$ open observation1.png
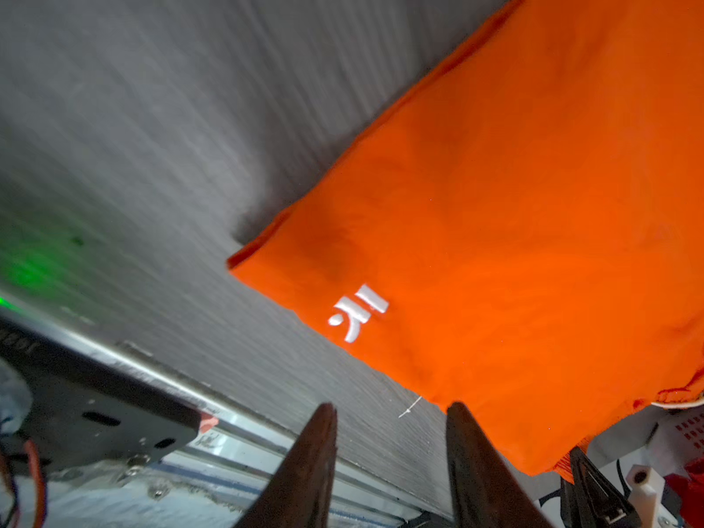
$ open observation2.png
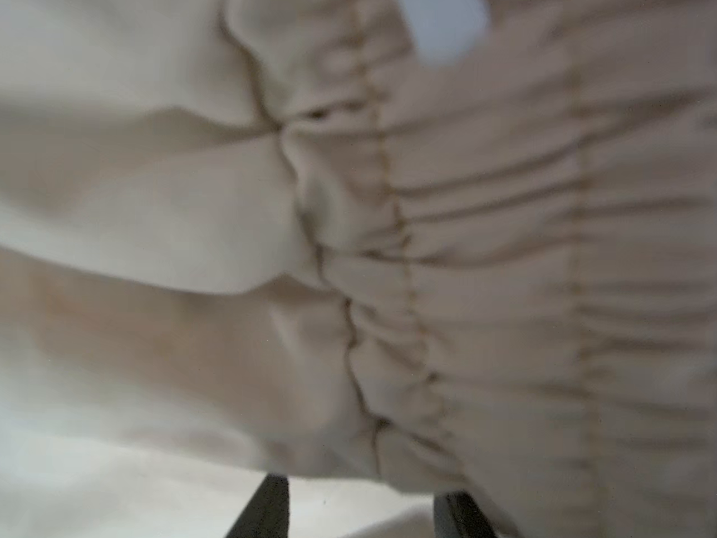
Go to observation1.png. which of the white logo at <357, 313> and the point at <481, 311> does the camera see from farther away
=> I think the point at <481, 311>.
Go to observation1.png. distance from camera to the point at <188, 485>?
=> 220 mm.
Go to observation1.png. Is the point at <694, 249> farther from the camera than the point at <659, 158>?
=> Yes
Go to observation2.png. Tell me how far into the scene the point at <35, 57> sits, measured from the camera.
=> 63 mm or so.
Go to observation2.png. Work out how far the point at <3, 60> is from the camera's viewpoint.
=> That's 64 mm.
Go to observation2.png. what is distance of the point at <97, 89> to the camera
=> Looks like 65 mm.
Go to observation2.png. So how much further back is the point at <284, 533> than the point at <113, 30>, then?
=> Approximately 29 mm.
